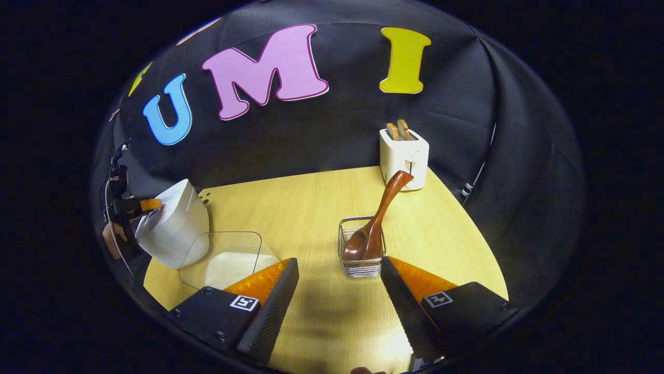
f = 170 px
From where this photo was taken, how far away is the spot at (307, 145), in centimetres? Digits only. 54.7
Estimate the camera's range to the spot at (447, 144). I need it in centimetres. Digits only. 50.2
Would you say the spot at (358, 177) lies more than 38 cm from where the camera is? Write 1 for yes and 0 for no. 1
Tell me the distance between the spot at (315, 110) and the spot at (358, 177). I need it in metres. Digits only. 0.295
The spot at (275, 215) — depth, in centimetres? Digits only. 47.4
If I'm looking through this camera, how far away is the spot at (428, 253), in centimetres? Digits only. 29.1
